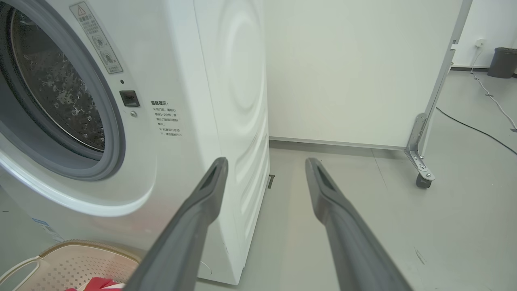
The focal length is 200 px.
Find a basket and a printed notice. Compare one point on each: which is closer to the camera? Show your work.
Basket: at (76, 261), depth ≈ 46.4 cm
Printed notice: at (166, 112), depth ≈ 23.2 cm
Comparison: 23.2 < 46.4
Closer to the camera: printed notice
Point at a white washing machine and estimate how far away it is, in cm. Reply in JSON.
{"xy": [133, 77], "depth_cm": 21.6}
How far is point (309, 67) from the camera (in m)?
0.730
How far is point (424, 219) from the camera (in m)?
0.603
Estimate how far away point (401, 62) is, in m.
0.652
